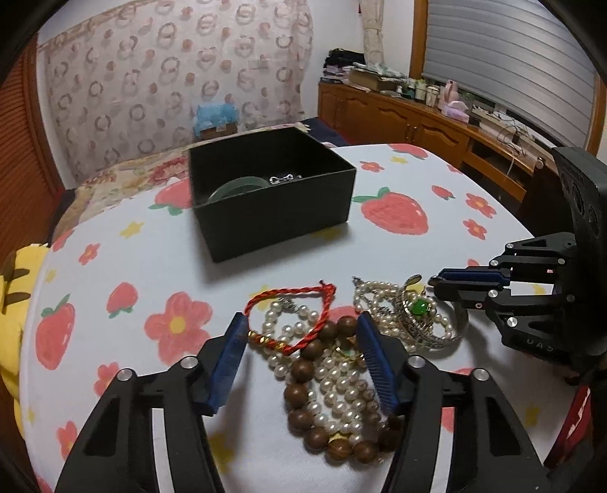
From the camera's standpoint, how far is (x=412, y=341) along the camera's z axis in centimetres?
13.9

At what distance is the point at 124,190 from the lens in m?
0.801

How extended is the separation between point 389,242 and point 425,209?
8.7 cm

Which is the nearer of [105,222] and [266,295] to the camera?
[266,295]

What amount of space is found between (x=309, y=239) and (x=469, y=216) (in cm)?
21.5

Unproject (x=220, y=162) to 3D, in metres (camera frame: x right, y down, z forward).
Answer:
(-0.093, -0.108, 0.235)

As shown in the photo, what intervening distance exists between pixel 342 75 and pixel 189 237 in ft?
6.909

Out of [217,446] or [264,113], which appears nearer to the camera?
[217,446]

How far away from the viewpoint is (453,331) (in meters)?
0.142

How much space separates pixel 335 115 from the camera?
1.802m

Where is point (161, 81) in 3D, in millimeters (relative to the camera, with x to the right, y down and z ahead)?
(-1108, -1374, 1161)

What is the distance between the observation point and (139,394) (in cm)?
5.5

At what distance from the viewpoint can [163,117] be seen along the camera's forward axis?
1390 mm

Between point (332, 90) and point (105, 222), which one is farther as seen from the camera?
point (332, 90)

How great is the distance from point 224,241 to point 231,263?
0.071 feet

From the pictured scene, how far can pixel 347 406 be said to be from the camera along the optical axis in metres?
0.111

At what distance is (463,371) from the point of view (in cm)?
12.1
